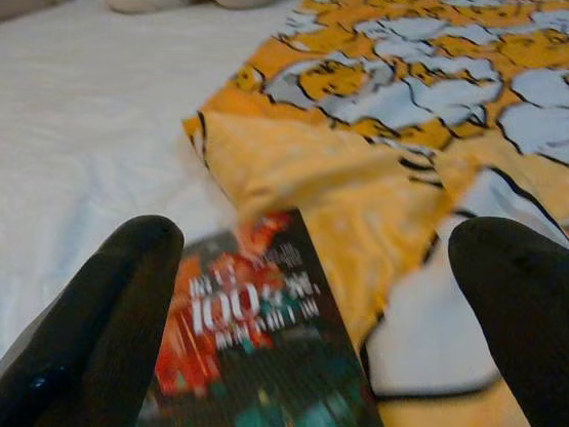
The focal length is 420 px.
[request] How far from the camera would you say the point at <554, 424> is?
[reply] 7.2 centimetres
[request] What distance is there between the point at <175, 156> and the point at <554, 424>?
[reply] 41.5 centimetres
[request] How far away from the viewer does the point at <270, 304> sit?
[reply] 24.7 centimetres
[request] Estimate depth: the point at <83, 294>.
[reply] 6.8 centimetres
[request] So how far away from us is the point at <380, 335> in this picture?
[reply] 21.2 centimetres
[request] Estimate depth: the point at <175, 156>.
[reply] 44.2 centimetres
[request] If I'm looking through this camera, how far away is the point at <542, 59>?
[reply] 57.3 centimetres
